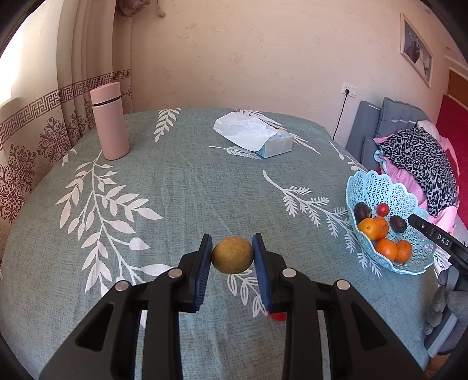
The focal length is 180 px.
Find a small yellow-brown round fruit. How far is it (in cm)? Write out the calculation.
Position in the image: (233, 255)
Edge pixels: (232, 236), (232, 274)
Span in the image = 274 − 236 = 38 px
Physical span ≈ 2.4 cm
Depth = focal length × physical span ÷ span in the image = 180 × 2.4 ÷ 38 = 11.4 cm
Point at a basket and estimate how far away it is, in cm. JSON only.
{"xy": [371, 188], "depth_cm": 27.5}
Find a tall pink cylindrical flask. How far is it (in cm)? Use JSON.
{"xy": [106, 99], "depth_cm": 24.0}
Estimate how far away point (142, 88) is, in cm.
84.0
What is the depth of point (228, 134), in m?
0.363
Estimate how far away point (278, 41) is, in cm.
77.1
